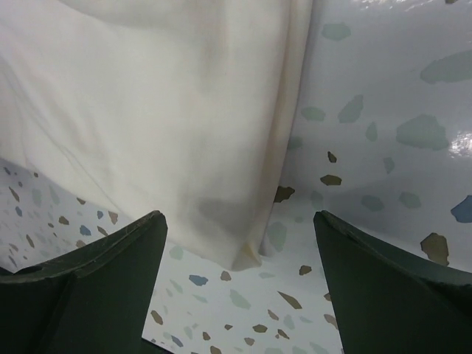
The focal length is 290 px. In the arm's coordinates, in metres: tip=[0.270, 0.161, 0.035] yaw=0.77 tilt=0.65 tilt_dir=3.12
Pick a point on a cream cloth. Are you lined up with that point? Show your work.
Cream cloth: pixel (148, 105)
Where the gripper would land if lowered straight down: (251, 204)
Gap right in the picture ≈ -0.074 m
Gap up in the picture ≈ 0.048 m
Picture right, in the arm's axes = (cos(yaw), sin(yaw)) = (cos(0.77), sin(0.77)) = (0.718, 0.696)
Picture up, in the arm's axes = (-sin(yaw), cos(yaw)) = (-0.696, 0.718)
Move = gap right × picture right + gap up × picture up = -0.074 × (0.718, 0.696) + 0.048 × (-0.696, 0.718) = (-0.087, -0.017) m
Target = tip + move = (0.270, 0.161) + (-0.087, -0.017) = (0.183, 0.144) m
Distance to move = √((-0.087)² + (-0.017)²) = 0.089 m
Lined up (within 0.02 m)? 0.089 ≥ 0.02, so no
